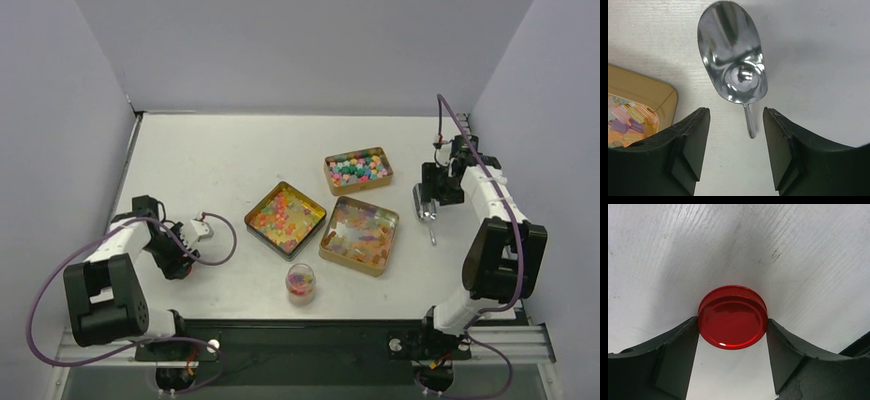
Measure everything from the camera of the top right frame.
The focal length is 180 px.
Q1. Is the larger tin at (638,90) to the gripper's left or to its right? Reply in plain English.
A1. To line up with the larger tin at (638,90), the gripper must shift left.

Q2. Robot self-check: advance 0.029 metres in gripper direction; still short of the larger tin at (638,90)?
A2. Yes

